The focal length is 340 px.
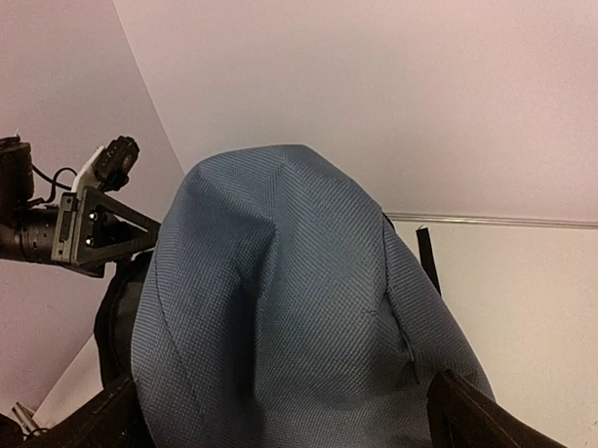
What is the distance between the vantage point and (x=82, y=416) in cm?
6.3

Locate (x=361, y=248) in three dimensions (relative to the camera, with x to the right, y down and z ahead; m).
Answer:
(0.018, 0.007, 0.095)

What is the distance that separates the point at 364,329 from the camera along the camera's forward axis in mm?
87

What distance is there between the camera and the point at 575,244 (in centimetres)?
50.9

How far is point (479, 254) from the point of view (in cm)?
57.2

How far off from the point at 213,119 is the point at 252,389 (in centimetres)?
77.5

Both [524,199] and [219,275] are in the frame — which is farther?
[524,199]

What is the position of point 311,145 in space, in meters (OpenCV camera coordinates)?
(0.028, -0.172, 0.730)

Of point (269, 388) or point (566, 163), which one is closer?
point (269, 388)

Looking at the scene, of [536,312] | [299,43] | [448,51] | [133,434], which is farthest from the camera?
[299,43]

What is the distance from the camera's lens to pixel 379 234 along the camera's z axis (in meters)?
0.10

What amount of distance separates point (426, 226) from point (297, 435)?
63.1cm

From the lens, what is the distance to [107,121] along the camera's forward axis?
69.3 centimetres

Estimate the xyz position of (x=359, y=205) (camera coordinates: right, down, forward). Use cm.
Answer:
(1.9, -0.6, 10.3)

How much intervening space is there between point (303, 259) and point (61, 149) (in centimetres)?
73.1

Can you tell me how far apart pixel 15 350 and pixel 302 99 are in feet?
2.65

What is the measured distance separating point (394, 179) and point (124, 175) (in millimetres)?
551

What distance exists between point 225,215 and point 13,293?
67.8 cm

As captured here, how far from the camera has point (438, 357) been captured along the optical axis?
0.09 m

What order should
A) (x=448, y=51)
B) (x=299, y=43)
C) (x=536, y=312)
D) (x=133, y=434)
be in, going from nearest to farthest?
(x=133, y=434), (x=536, y=312), (x=448, y=51), (x=299, y=43)

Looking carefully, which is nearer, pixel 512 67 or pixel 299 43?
pixel 512 67

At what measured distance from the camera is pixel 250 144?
0.79 meters

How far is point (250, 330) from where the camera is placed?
10.2 centimetres
